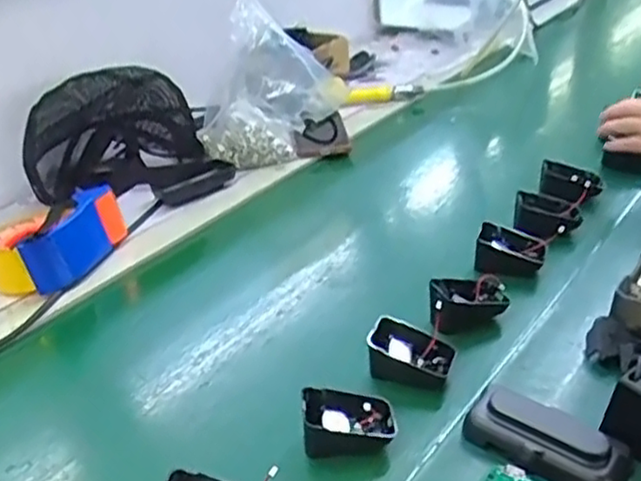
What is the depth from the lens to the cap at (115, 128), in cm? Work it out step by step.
Opposite edges: (23, 168), (234, 168)
Physical span across the line of sight ≈ 27.9 cm
Span in pixels = 234 − 23 = 211 px
Focal length ≈ 690 px
Distance = focal length × physical span / span in pixels = 690 × 27.9 / 211 = 91.2 cm
